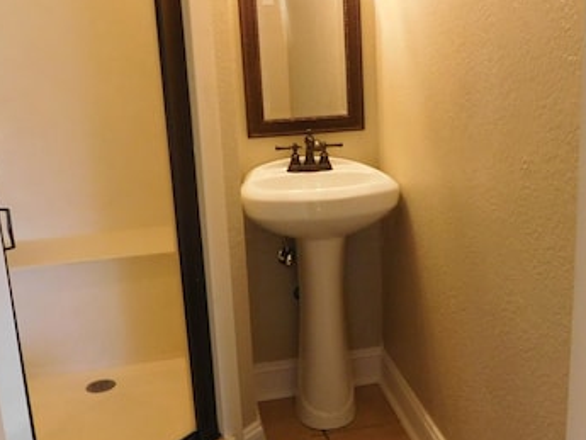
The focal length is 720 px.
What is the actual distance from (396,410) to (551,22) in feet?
5.57

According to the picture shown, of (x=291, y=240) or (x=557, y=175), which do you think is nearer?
(x=557, y=175)

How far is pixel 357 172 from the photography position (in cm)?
238

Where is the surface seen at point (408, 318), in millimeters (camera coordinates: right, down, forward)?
(392, 333, 2406)

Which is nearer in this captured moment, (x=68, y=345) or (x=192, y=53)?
(x=192, y=53)

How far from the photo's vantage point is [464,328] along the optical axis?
186 cm

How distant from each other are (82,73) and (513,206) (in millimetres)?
1761

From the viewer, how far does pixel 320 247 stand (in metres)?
2.38

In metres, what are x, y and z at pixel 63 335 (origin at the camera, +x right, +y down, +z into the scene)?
(-0.81, 0.41, 2.69)

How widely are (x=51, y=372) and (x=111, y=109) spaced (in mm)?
979

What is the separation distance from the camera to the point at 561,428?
135 cm

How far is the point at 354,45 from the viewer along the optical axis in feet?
8.03

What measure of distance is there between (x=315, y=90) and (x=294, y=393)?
3.73 ft

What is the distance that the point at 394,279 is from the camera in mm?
2539

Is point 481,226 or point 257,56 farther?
point 257,56

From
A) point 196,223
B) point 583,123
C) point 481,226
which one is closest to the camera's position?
point 583,123

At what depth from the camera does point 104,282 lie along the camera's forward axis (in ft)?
8.80

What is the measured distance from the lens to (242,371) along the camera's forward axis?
2.23 metres

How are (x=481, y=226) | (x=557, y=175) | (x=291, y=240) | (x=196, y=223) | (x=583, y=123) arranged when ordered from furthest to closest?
(x=291, y=240), (x=196, y=223), (x=481, y=226), (x=557, y=175), (x=583, y=123)

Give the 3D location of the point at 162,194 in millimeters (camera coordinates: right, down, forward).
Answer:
(-493, -98, 2815)

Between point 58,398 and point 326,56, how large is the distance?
1501mm

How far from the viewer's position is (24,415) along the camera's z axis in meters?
1.62

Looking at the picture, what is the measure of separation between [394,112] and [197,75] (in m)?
0.69
